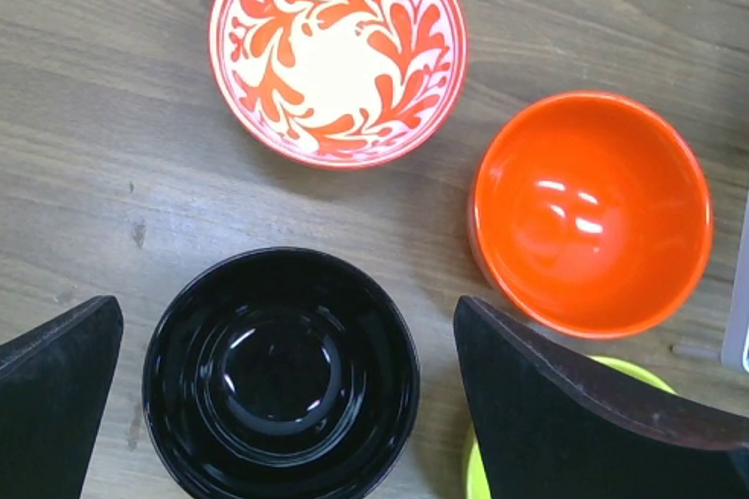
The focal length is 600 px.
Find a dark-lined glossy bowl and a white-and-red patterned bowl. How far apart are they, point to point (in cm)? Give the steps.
Dark-lined glossy bowl: at (280, 390), depth ~ 28.2 cm
White-and-red patterned bowl: at (338, 38), depth ~ 30.3 cm
Gap across the image ~ 17.6 cm
Depth gap = 30.3 - 28.2 = 2.1 cm
Total distance = sqrt(gap across the image**2 + depth gap**2) = sqrt(17.6**2 + 2.1**2) = 17.7 cm
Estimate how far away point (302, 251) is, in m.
0.248
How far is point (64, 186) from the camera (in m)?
0.301
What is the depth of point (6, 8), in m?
0.308
